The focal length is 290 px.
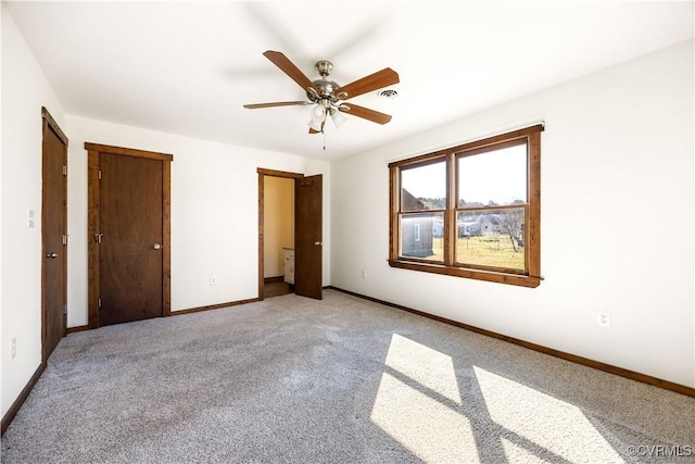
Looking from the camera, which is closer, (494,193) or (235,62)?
(235,62)

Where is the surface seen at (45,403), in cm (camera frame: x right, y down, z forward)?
(-201, 114, 194)

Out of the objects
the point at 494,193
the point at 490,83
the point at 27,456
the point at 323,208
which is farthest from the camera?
the point at 323,208

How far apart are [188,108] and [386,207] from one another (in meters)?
2.80

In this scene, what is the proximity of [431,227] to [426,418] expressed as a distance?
255 cm

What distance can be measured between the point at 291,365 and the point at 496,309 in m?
2.19

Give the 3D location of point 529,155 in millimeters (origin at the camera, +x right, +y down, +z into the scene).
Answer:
(1784, -746, 2867)

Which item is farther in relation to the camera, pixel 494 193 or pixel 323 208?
pixel 323 208

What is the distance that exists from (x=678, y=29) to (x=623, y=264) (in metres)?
1.64

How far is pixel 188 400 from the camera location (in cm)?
200

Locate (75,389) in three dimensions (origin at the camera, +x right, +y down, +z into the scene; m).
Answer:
(-1.97, 1.14, 2.12)

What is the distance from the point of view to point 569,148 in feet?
8.49

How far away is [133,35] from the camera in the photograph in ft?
6.46

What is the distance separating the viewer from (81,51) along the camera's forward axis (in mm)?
2139

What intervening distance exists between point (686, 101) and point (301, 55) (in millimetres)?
2748

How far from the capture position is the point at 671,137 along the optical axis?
2096 millimetres

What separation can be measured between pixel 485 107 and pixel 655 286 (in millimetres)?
2134

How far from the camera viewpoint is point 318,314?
3.98 m

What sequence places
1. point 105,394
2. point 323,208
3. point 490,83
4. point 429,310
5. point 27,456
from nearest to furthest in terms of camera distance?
point 27,456 → point 105,394 → point 490,83 → point 429,310 → point 323,208

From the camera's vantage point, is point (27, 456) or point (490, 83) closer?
point (27, 456)

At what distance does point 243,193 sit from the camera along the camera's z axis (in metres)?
4.59

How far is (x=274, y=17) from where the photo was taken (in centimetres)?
181

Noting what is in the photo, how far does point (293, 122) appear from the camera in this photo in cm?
352
